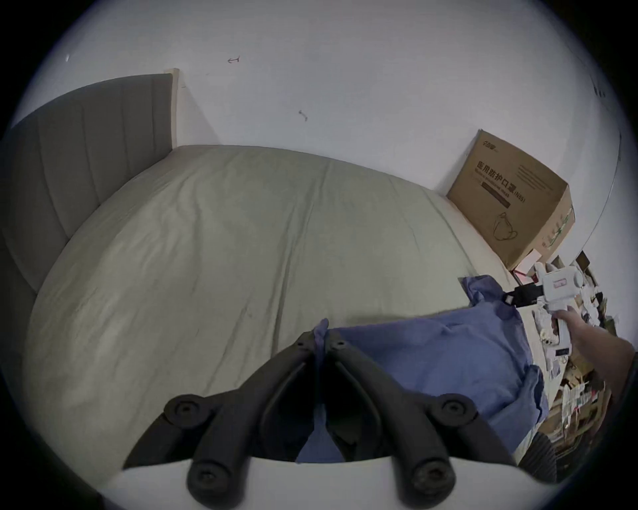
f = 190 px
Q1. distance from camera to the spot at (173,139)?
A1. 578 millimeters.

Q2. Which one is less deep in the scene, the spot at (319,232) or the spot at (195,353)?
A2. The spot at (195,353).

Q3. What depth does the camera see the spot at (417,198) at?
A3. 693 millimeters.

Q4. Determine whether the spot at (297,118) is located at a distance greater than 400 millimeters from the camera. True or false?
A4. True.

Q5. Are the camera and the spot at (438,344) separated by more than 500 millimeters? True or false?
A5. False.

